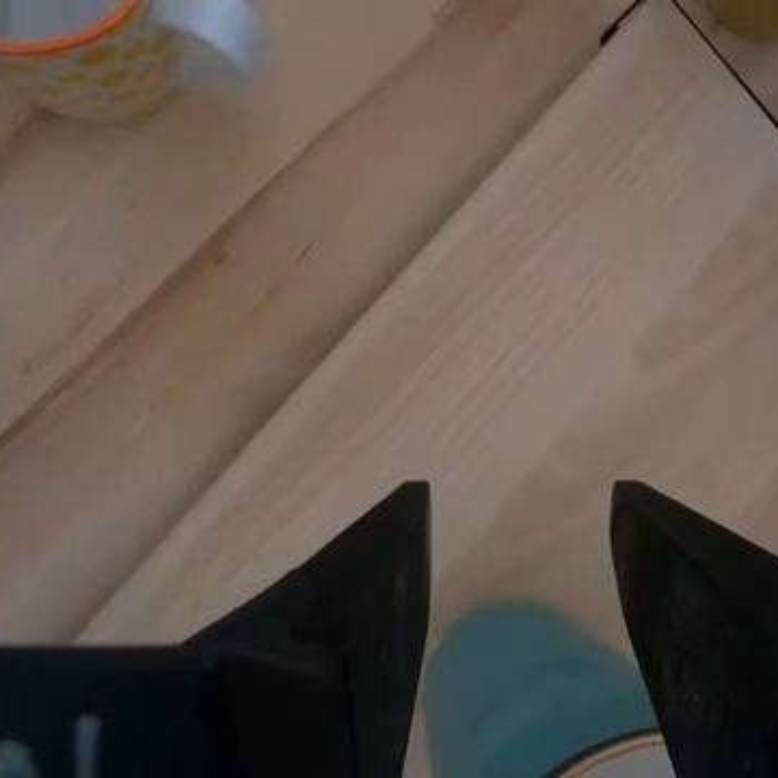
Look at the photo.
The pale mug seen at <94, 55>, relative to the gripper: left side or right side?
left
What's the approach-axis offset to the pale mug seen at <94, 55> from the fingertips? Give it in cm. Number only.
11.8
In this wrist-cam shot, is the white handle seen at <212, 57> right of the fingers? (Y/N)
N
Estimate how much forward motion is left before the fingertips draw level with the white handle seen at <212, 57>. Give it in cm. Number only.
14.1
